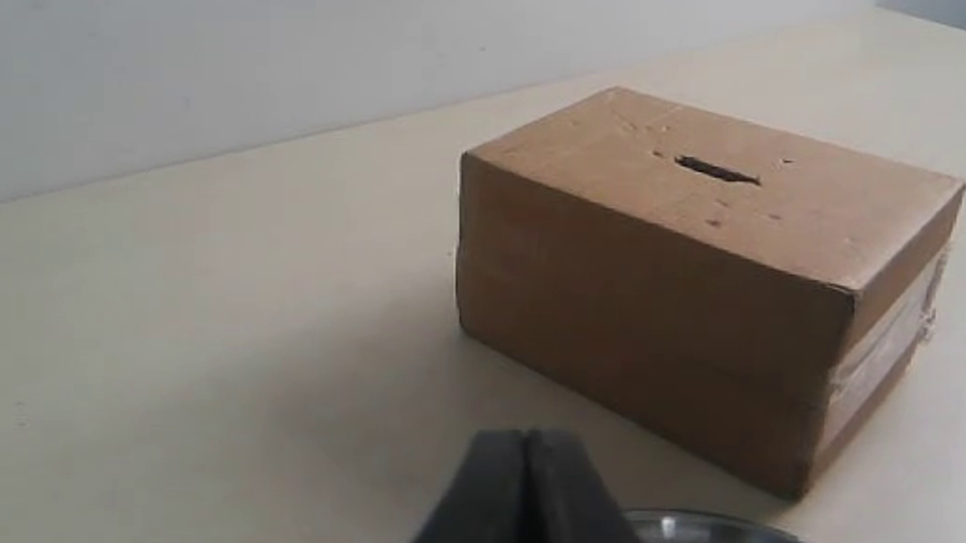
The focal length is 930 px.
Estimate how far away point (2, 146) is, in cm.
60.0
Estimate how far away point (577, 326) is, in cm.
43.7
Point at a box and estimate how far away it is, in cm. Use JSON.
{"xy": [719, 275], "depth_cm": 37.2}
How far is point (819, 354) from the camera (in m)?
0.356
